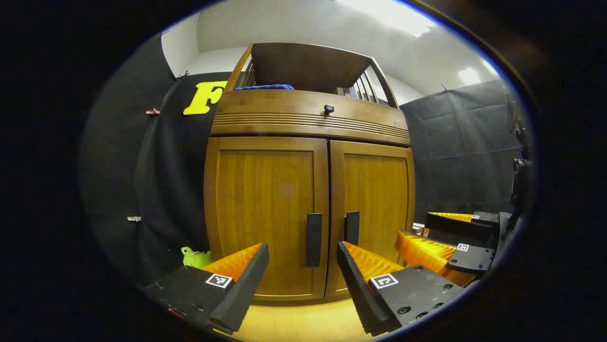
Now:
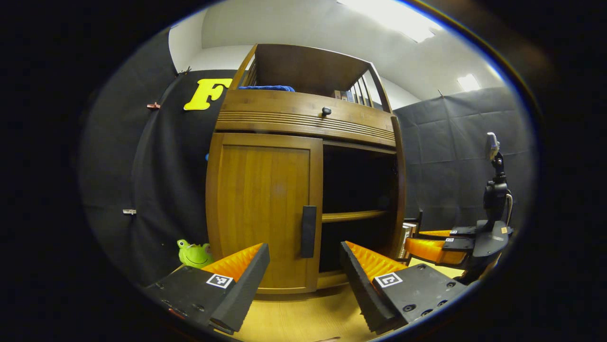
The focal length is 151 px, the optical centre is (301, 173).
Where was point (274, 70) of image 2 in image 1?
[273, 69]
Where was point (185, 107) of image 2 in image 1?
[184, 112]
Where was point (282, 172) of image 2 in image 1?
[283, 176]
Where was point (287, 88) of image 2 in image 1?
[285, 86]
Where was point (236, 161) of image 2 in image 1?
[234, 167]
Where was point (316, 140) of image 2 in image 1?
[319, 140]
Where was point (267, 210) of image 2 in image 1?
[269, 217]
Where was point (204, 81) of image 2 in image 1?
[202, 84]
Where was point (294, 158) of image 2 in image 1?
[296, 161]
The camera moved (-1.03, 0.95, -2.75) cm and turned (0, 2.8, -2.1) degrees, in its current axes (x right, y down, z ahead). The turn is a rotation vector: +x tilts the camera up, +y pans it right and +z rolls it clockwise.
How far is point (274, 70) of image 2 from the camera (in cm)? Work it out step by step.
Match in image 1: (273, 69)
Lens distortion: too large to triangulate
Estimated depth ≈ 67.3 cm
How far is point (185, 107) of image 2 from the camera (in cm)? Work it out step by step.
Match in image 1: (184, 112)
Lens distortion: too large to triangulate
Estimated depth ≈ 65.6 cm
